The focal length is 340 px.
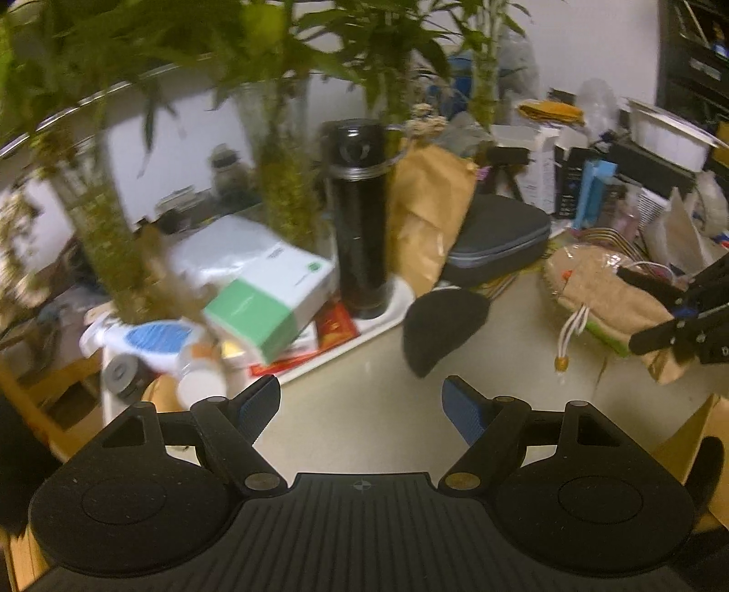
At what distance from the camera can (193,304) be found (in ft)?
1.259

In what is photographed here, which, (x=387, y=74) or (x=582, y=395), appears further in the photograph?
(x=387, y=74)

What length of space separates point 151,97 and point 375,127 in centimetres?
28.6

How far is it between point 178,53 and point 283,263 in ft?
0.970

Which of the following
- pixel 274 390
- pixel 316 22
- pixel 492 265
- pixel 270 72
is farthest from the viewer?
pixel 492 265

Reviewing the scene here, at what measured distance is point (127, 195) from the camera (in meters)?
0.737

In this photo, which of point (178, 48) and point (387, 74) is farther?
point (387, 74)

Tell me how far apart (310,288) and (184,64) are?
322 millimetres

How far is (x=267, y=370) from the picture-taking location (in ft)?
1.241

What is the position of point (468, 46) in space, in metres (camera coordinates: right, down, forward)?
(0.184, -0.443, 0.434)

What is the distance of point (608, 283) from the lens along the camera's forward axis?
0.199 m

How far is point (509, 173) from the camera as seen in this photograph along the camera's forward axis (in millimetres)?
568

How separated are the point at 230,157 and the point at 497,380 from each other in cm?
71.3

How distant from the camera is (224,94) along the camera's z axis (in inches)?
14.65

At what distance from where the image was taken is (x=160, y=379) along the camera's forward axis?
32.2cm

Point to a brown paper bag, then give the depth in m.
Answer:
(428, 219), 0.433 m

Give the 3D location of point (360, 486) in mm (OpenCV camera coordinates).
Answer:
(0, 36, 59)

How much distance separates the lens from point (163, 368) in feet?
1.167
